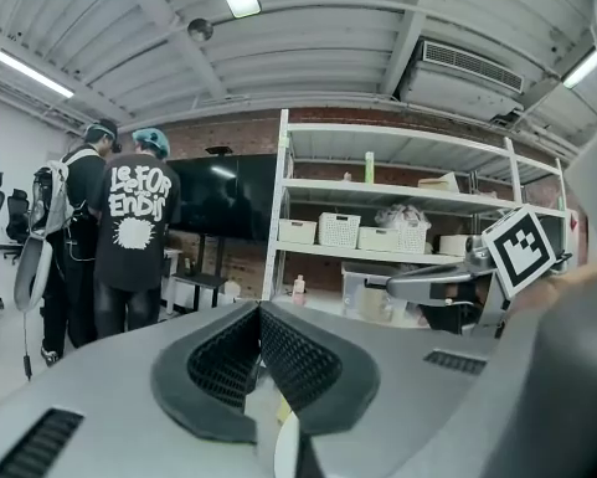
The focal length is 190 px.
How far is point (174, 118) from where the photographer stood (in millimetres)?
1882

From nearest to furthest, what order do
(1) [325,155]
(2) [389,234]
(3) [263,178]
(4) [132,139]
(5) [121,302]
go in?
(5) [121,302] → (2) [389,234] → (3) [263,178] → (1) [325,155] → (4) [132,139]

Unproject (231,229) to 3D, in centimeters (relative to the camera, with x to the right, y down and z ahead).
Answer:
(-54.0, -7.4, 144.6)

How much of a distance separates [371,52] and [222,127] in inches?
74.86

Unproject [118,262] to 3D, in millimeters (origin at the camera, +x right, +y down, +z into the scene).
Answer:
(-866, 149, 665)

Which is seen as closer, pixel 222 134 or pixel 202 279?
pixel 202 279

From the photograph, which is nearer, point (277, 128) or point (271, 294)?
point (271, 294)

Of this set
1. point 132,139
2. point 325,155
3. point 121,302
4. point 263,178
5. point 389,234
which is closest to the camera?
point 121,302

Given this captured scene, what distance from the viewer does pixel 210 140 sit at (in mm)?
1944

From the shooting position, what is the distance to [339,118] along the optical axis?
1.842 metres

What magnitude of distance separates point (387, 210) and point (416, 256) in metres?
0.407

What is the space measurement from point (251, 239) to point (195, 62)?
6.433 ft

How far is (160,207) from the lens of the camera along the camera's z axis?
80.1cm

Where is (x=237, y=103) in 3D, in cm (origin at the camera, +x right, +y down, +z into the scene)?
(-66.1, -158.4, 175.8)

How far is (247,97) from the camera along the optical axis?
176.8cm

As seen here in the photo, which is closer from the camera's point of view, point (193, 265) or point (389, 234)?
point (389, 234)

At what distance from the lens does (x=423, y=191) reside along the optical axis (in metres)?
1.162

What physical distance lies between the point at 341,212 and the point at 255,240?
0.879m

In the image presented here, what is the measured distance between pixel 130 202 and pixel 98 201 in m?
0.211

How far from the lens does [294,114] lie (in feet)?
6.133

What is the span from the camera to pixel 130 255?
70.1 cm

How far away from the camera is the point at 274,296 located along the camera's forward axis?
1508 millimetres

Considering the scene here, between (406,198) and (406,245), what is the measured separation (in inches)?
13.10
